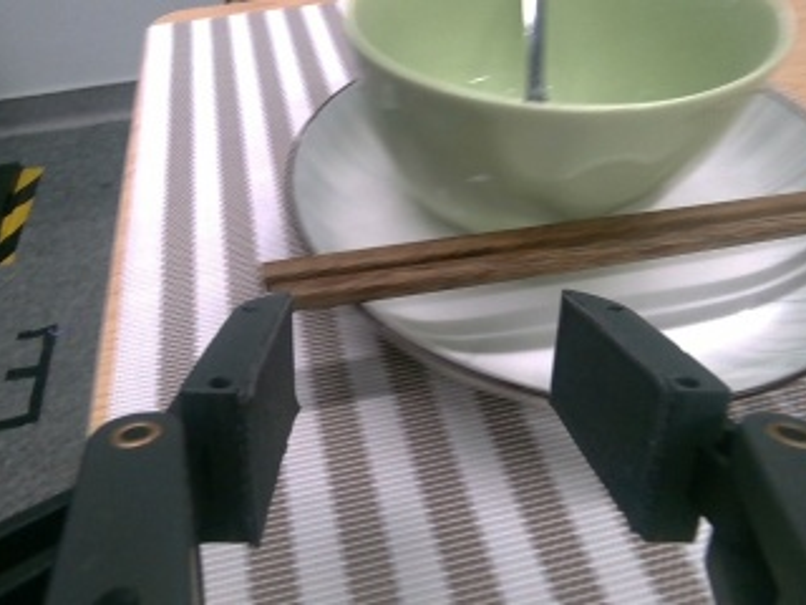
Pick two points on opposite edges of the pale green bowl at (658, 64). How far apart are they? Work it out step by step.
True span ≈ 9.1 cm
Edge pixels: (371, 115), (734, 115)
Span in pixels = 734 - 371 = 363 px
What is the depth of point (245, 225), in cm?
21.0
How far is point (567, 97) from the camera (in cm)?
21.2
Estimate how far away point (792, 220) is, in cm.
15.1
